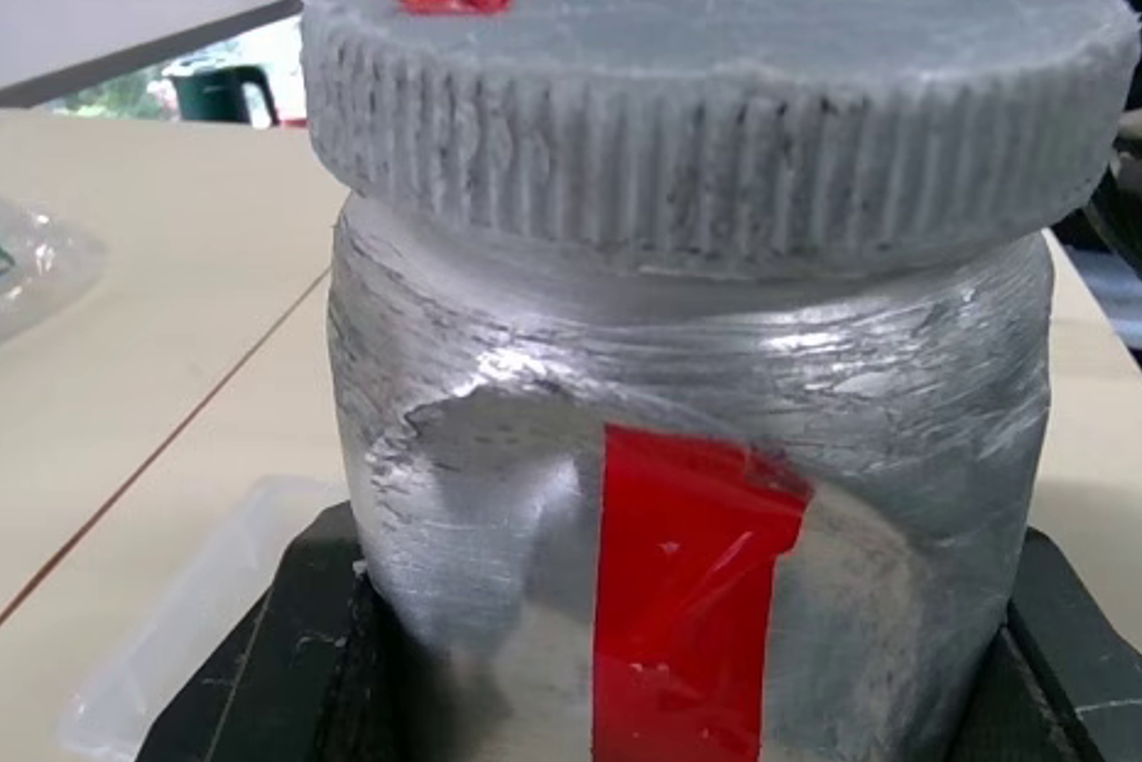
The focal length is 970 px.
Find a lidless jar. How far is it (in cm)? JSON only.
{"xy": [692, 273], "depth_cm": 5.2}
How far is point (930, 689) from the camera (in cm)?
6.7
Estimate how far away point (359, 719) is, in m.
0.069
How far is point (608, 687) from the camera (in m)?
0.063
